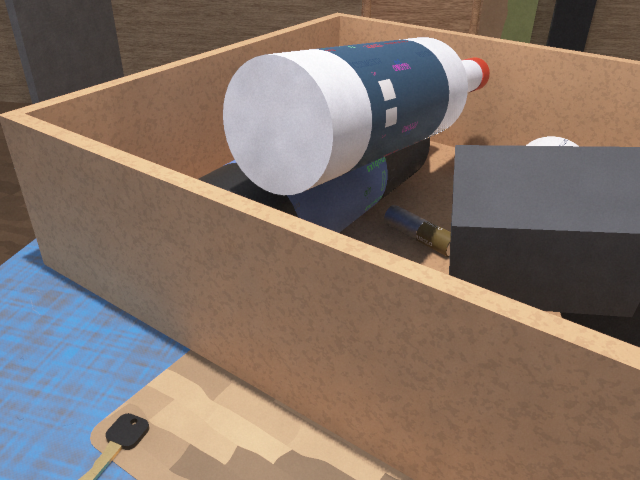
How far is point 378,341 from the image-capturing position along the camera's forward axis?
10.20 inches

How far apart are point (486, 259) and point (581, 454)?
3.66 inches

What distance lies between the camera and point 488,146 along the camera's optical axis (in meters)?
0.291

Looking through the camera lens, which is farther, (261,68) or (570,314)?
(570,314)

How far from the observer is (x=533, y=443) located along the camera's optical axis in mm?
232

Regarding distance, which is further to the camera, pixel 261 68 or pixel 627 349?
pixel 261 68

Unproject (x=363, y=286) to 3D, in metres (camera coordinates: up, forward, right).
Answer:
(-0.020, 0.249, 0.019)

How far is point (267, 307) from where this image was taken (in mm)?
297

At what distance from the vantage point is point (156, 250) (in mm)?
336

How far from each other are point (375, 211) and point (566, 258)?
25.6 centimetres

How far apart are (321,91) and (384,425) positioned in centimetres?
16.9

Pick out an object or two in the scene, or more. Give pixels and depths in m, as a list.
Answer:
- bottle (341, 107): 0.297 m
- key (119, 441): 0.303 m

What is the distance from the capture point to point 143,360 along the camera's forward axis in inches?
14.08

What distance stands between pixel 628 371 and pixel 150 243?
252 millimetres

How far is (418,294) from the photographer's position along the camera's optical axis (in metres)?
0.233

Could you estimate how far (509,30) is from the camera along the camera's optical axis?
9.198 feet

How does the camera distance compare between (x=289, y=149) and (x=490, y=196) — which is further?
(x=289, y=149)

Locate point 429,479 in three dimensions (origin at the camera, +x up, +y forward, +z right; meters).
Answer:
(-0.118, 0.282, 0.054)
